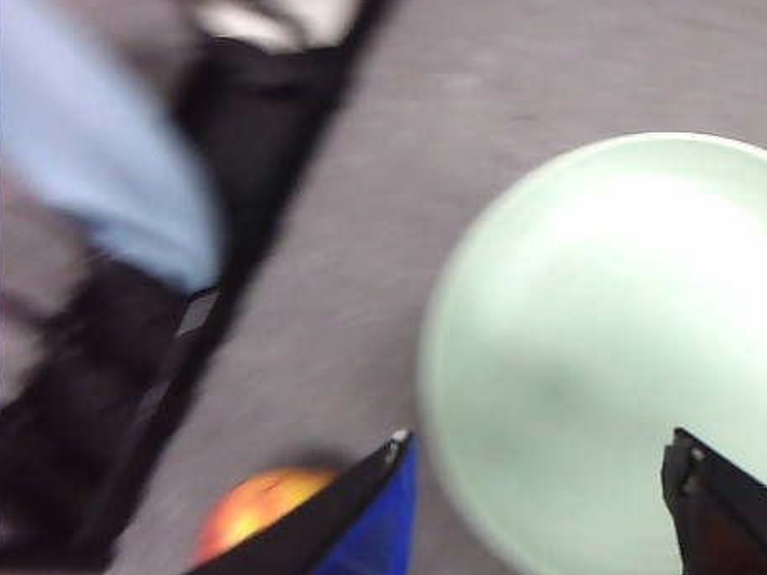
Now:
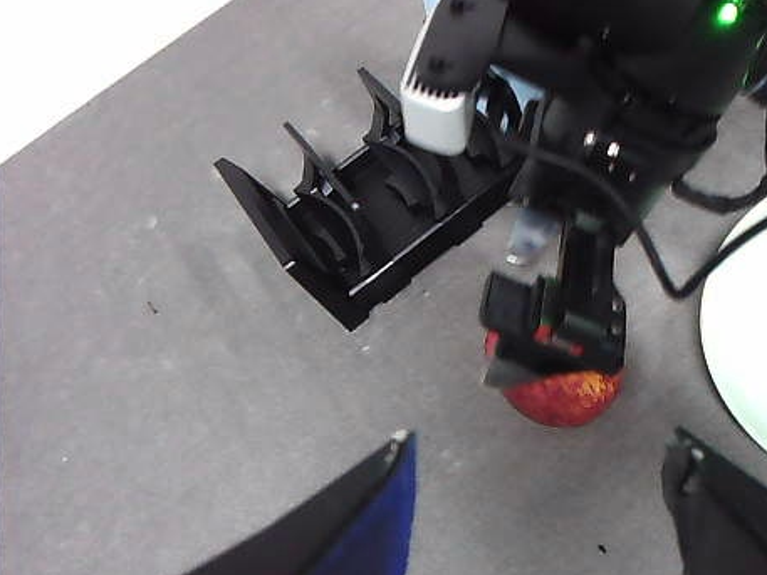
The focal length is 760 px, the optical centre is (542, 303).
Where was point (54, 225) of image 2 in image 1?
out of view
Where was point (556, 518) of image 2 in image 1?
out of view
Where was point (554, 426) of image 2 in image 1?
out of view
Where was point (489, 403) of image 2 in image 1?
out of view
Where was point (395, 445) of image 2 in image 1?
on the gripper
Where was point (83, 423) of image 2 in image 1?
out of view
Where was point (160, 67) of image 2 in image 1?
out of view
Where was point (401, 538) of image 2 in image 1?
on the gripper
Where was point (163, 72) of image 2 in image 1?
out of view
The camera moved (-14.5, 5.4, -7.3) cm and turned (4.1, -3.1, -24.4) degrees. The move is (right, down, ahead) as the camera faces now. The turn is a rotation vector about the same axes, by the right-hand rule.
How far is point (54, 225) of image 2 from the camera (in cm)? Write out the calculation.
Match in image 1: out of view, so can't triangulate
Depth ≈ 64.1 cm
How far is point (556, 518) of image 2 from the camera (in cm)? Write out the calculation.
Match in image 1: out of view, so can't triangulate
Depth ≈ 40.8 cm
